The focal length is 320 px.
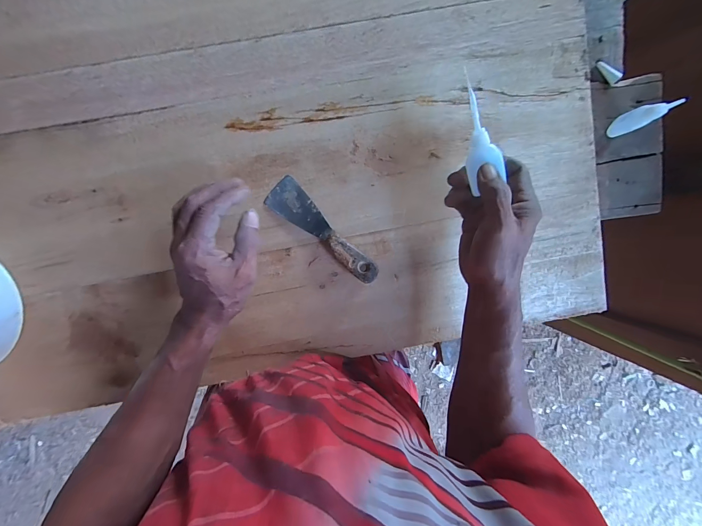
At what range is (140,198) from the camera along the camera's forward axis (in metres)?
0.387

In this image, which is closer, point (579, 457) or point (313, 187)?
point (313, 187)

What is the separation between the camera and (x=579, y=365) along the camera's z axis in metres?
1.428

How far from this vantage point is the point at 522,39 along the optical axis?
0.386m

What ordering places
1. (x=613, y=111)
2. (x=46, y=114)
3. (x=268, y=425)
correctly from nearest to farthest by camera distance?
1. (x=268, y=425)
2. (x=46, y=114)
3. (x=613, y=111)

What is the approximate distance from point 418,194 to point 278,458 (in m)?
0.319

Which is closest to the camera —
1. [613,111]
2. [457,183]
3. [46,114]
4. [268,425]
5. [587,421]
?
[268,425]

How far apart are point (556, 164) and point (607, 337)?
0.807 meters

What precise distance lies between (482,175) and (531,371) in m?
1.427

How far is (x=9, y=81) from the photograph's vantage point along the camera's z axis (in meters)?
0.369

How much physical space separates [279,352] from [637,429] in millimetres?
1937

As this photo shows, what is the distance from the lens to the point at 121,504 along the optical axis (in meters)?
0.286

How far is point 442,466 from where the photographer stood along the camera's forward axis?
10.94 inches

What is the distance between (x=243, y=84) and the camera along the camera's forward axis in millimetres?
379

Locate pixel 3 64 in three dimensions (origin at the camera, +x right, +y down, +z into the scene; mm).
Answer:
(-402, -230, 365)

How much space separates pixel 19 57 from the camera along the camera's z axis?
36.4 cm

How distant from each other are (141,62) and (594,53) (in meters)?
0.587

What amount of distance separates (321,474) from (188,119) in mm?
397

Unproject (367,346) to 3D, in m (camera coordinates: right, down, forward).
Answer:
(0.023, 0.112, 0.424)

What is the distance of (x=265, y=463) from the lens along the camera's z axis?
0.240m

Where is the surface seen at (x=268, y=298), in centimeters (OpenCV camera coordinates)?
(-10.7, 4.6, 40.8)

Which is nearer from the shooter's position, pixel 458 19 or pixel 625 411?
pixel 458 19

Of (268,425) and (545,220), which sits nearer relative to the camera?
(268,425)
